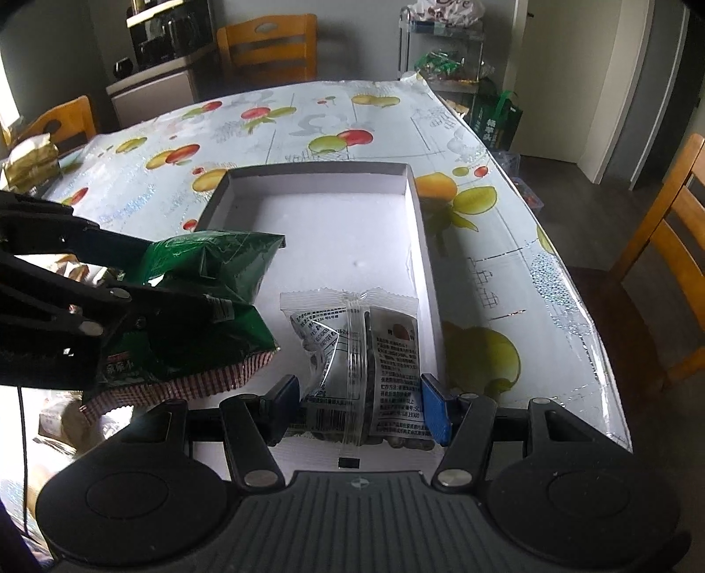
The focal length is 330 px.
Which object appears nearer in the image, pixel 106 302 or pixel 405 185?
pixel 106 302

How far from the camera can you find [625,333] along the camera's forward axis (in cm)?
61.5

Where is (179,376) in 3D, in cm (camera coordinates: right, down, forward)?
(-8.1, 3.2, 12.8)

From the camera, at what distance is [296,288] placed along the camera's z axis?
26.7cm

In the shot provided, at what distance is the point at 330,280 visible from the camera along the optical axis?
10.67 inches

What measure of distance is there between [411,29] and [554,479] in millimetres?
1403

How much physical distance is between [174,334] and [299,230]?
0.659 ft

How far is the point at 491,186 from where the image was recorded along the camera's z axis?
0.318 metres

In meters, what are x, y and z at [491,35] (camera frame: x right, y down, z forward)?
(0.621, -1.266, 1.064)

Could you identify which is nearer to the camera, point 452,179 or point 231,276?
point 231,276

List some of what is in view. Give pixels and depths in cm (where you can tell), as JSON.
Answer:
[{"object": "white box", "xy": [317, 176], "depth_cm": 32.5}, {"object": "bench", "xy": [485, 265], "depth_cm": 27.3}, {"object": "green snack bag", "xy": [246, 332], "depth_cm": 14.0}, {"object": "clear snack packet", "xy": [353, 344]}, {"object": "gold packet", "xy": [31, 163]}]

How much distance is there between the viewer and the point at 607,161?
160.3 centimetres

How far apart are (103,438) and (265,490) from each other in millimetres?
241

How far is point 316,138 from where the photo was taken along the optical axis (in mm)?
432

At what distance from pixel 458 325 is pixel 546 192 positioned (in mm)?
1840

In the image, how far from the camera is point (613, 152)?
61.19 inches

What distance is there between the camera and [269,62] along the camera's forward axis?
109.2 centimetres
